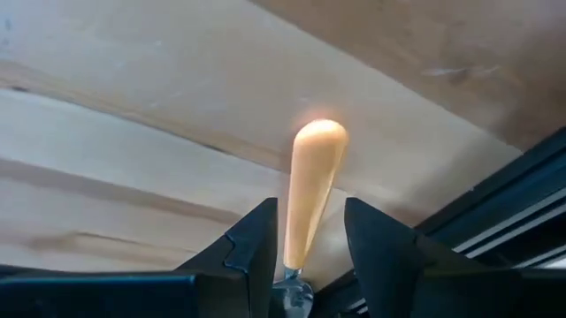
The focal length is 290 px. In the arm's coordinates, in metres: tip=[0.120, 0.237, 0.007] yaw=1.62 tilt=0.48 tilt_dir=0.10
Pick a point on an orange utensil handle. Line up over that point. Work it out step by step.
Orange utensil handle: pixel (315, 177)
Where the gripper would land: (309, 182)
Error right in the image ≈ 0.002 m
Error up in the image ≈ 0.003 m
Image right, in the arm's axes = (cos(yaw), sin(yaw)) = (cos(1.62), sin(1.62)) = (-0.049, 0.999)
Image up, in the arm's axes = (-sin(yaw), cos(yaw)) = (-0.999, -0.049)
Move = error right × image right + error up × image up = 0.002 × (-0.049, 0.999) + 0.003 × (-0.999, -0.049) = (-0.003, 0.002) m
Target = tip + move = (0.120, 0.237) + (-0.003, 0.002) = (0.117, 0.239) m
Distance to move = √((-0.003)² + 0.002²) = 0.004 m
Lined up to begin with (within 0.02 m)? 0.004 < 0.02, so yes
